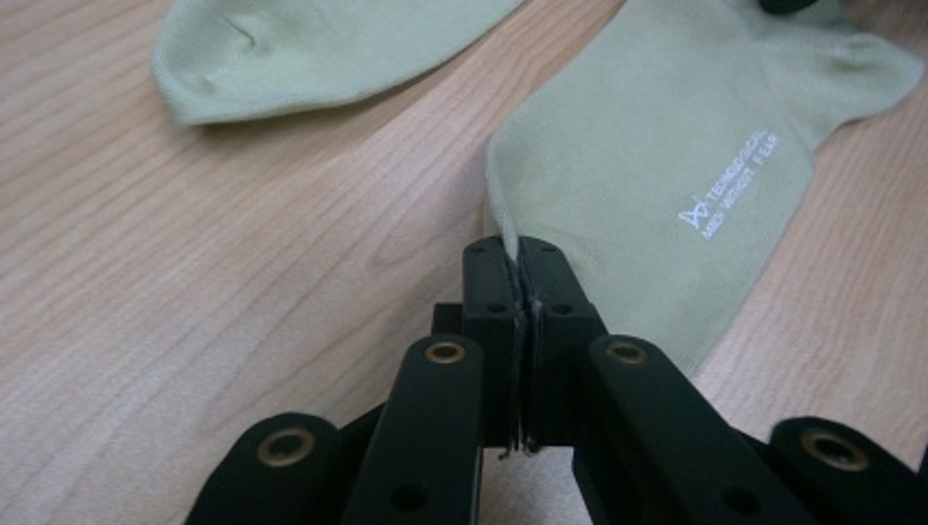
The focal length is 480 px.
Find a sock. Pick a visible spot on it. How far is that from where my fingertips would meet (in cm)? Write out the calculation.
Where the fingertips would meet: pixel (504, 294), depth ≈ 11.4 cm
Sock: pixel (648, 158), depth ≈ 12.2 cm
Forward = object depth − fingertip depth = 12.2 − 11.4 = 0.8 cm
Right of the fingertips ≈ 3.8 cm
Down from the fingertips ≈ -3.4 cm
Total distance = √(forward² + right² + down²) = √(0.8² + 3.8² + (-3.4)²) = 5.2 cm
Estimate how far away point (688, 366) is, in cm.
9.9
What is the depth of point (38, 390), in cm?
9.6
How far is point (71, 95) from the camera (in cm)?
12.5
